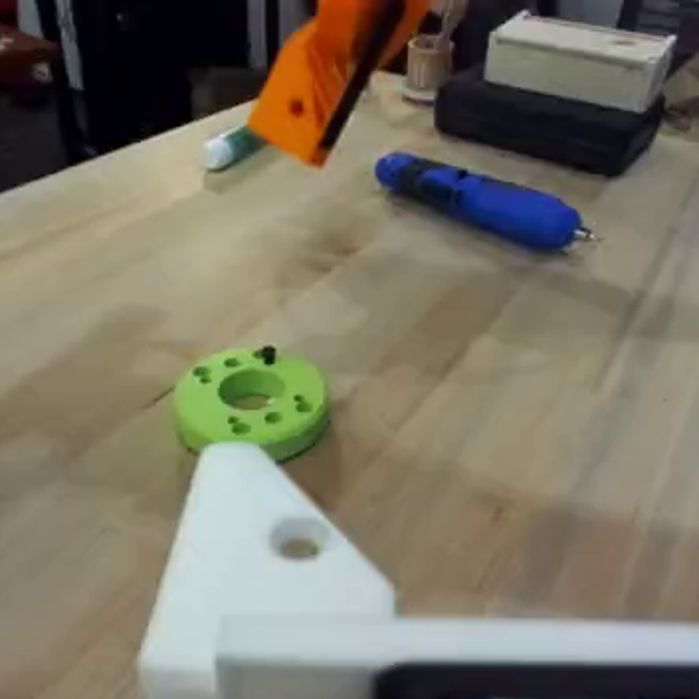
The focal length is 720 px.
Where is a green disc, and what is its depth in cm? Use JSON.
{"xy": [250, 395], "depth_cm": 43.5}
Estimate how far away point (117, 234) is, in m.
0.600
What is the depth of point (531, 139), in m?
0.798
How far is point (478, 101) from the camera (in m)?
0.809
